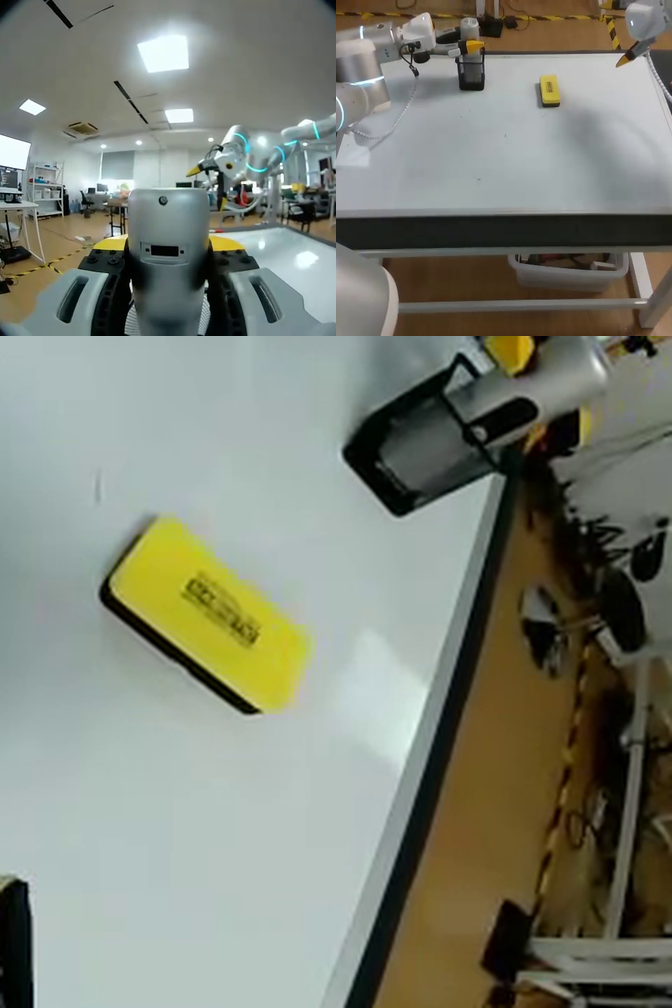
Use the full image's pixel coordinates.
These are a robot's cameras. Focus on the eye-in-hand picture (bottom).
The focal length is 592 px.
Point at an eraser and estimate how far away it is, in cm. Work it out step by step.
Position in the image: (205, 615)
Endpoints: (123, 547), (295, 691)
Size in pixels = √((295 − 123)² + (691 − 547)²) = 224 px
Real size ≈ 11.6 cm
Distance = focal length × real size / size in pixels = 592 × 11.6 / 224 = 30.7 cm
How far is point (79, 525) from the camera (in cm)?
26.9
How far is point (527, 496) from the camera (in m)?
2.511
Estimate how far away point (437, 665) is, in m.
0.445
